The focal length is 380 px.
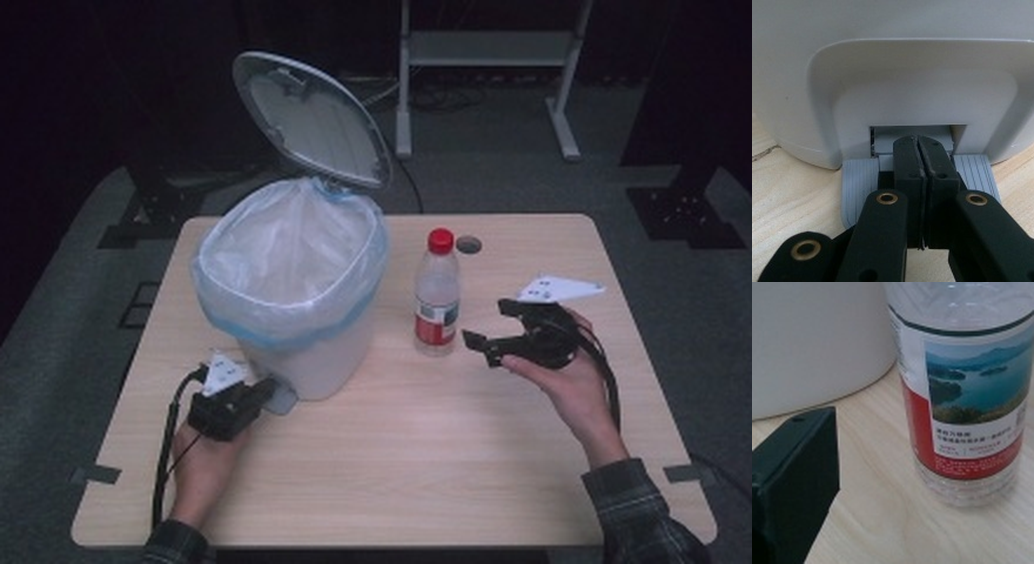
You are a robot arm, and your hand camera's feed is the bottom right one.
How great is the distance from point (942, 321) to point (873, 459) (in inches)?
5.65

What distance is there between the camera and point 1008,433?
173 millimetres

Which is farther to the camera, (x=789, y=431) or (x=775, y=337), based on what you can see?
(x=775, y=337)

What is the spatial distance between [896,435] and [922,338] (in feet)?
0.445

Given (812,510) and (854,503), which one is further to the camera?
(854,503)

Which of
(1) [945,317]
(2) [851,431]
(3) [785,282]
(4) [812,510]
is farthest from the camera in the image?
(2) [851,431]

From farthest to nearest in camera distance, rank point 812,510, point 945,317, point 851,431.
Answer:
point 851,431 → point 945,317 → point 812,510

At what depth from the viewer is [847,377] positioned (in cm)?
27.9

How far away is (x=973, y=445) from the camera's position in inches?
6.78

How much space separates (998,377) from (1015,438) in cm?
5.1

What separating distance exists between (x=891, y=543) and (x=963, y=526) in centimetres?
4.1

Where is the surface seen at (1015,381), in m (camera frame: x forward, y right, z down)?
(0.149, 0.050, -0.017)

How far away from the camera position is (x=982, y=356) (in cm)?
13.4

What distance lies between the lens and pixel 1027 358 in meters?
0.146

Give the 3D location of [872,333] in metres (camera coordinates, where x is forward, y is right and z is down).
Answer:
(0.264, -0.014, -0.062)

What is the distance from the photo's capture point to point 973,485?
197mm

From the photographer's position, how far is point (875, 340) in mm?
270

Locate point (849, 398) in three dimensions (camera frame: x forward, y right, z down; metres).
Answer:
(0.293, -0.032, -0.019)

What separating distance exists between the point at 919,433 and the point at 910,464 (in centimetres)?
6.9

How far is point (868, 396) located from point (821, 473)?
205mm

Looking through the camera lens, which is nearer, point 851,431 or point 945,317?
point 945,317

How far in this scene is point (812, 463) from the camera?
0.085 m

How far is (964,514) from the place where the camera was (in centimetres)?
22.1
